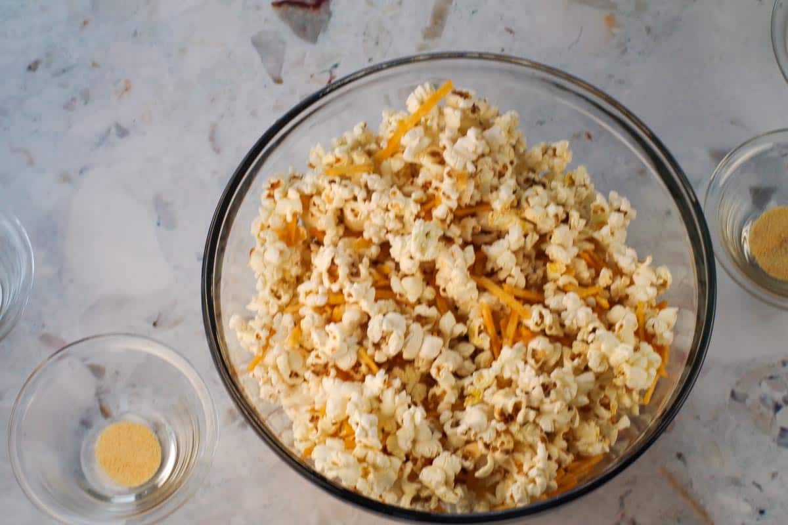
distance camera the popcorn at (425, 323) Approximately 452 mm.
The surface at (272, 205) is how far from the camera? Approximately 471 mm.
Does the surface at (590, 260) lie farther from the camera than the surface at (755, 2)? Nope.
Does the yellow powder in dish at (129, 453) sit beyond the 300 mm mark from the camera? Yep.
